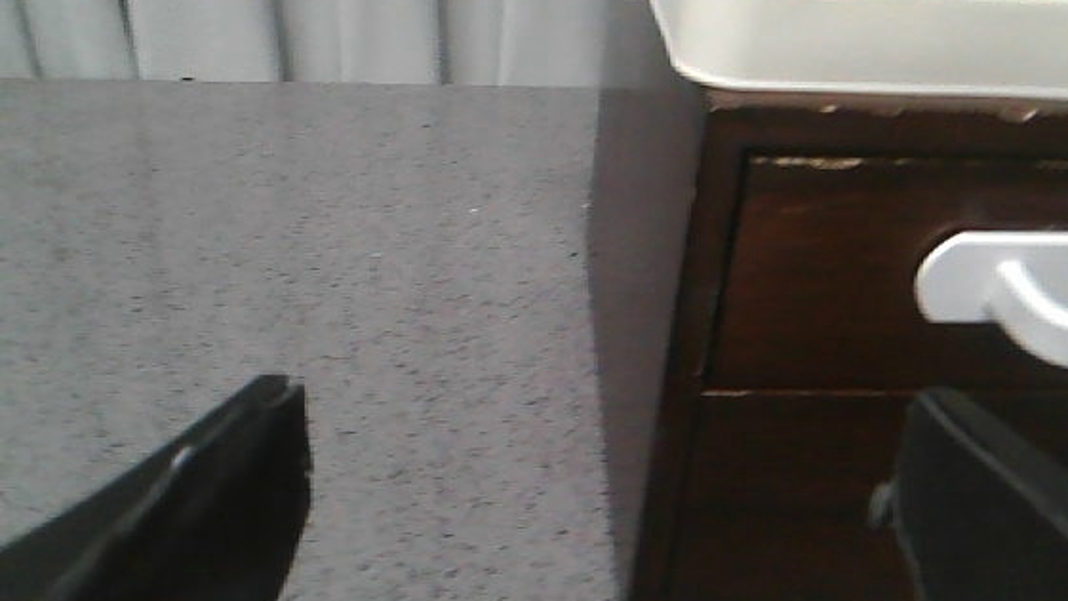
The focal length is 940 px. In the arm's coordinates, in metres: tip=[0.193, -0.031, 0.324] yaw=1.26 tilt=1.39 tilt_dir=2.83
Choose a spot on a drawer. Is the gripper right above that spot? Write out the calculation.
Drawer: at (834, 232)
Going straight down, the gripper lands: below the picture
Gap right in the picture ≈ 0.066 m
Gap up in the picture ≈ 0.136 m
Picture right, in the arm's axes = (cos(yaw), sin(yaw)) = (cos(1.26), sin(1.26)) = (0.306, 0.952)
Picture up, in the arm's axes = (-sin(yaw), cos(yaw)) = (-0.952, 0.306)
Move = gap right * picture right + gap up * picture up = 0.066 * (0.306, 0.952) + 0.136 * (-0.952, 0.306) = (-0.109, 0.104) m
Goal = tip + move = (0.193, -0.031) + (-0.109, 0.104) = (0.084, 0.073) m
Distance to move = sqrt((-0.109)^2 + 0.104^2) = 0.151 m
Lined up (within 0.02 m)? 0.151 >= 0.02, so no
